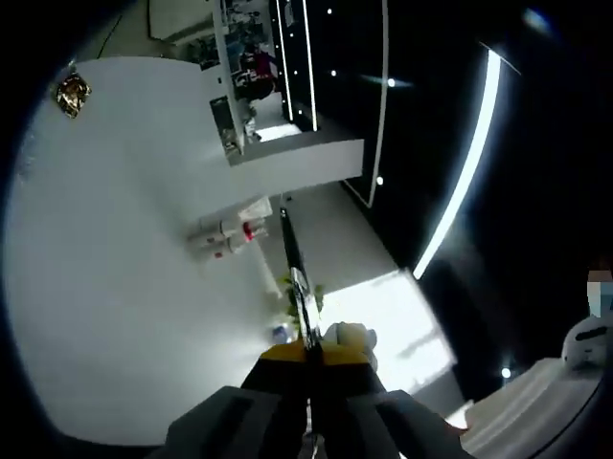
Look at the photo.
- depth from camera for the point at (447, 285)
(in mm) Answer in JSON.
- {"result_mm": 2461}
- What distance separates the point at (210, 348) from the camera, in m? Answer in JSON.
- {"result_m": 0.301}
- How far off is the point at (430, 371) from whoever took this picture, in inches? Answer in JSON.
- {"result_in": 80.7}
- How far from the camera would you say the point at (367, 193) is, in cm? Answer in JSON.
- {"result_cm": 345.8}
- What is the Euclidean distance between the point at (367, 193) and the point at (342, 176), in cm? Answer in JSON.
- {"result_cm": 63.1}
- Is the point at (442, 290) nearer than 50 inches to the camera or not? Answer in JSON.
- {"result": false}
